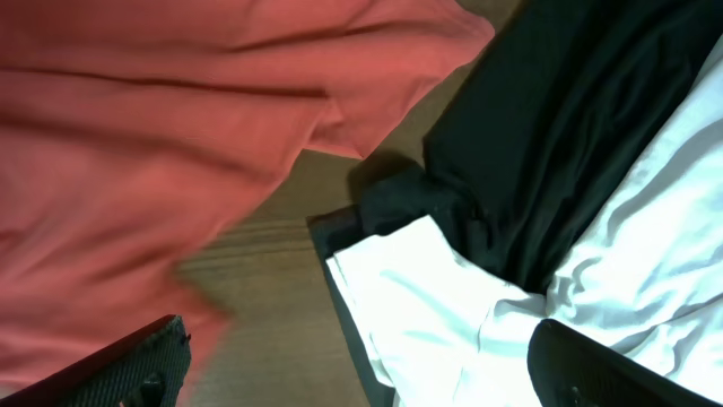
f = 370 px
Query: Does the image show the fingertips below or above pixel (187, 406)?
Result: The fingertips appear above pixel (187, 406) in the image.
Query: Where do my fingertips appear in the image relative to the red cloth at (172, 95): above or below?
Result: In the image, the fingertips are below the red cloth at (172, 95).
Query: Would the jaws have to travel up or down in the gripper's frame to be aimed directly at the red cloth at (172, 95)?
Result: You'd move up.
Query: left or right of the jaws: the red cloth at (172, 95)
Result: Left, judging by the image.
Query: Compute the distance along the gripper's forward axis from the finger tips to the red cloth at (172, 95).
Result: Still 241 mm.
